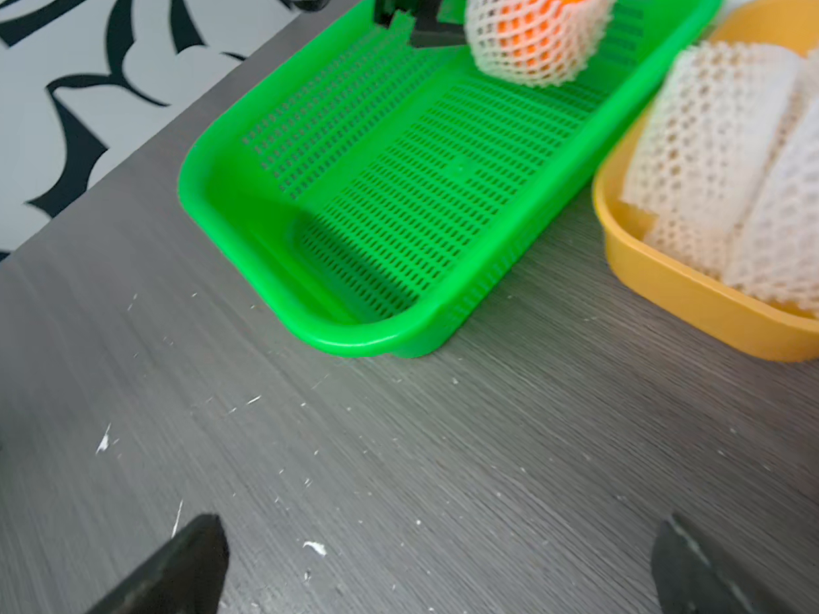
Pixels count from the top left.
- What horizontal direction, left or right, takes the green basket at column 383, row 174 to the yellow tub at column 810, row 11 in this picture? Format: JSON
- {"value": "right"}
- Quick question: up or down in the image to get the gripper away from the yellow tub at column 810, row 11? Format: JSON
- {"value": "down"}
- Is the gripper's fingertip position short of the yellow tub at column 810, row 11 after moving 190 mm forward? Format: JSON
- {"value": true}
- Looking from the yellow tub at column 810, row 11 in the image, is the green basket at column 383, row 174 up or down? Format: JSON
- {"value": "down"}
